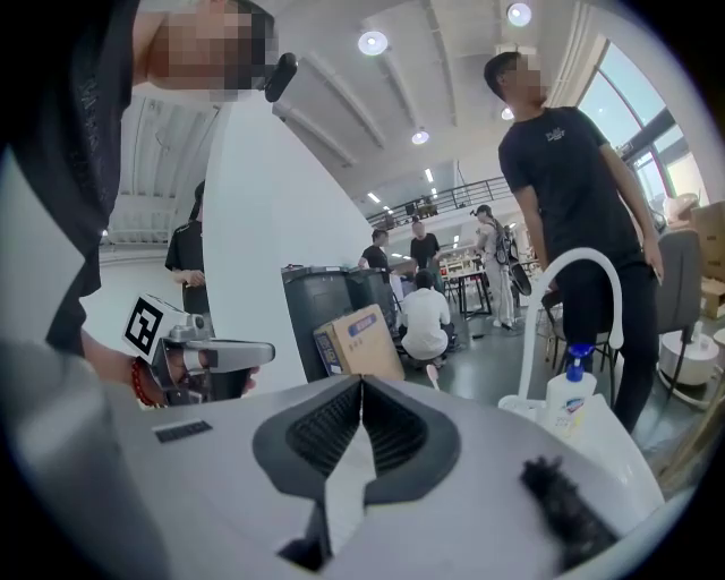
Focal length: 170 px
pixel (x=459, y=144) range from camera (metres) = 4.26
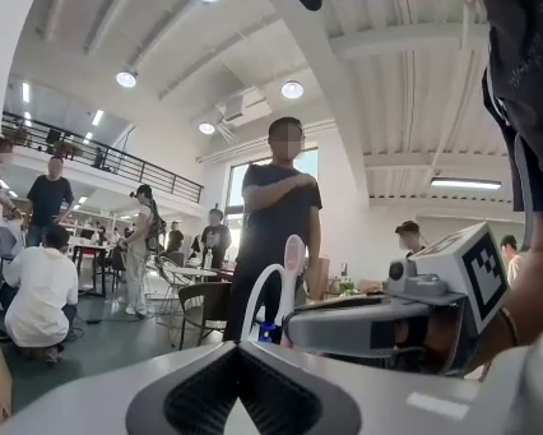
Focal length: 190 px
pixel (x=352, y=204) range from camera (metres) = 4.79
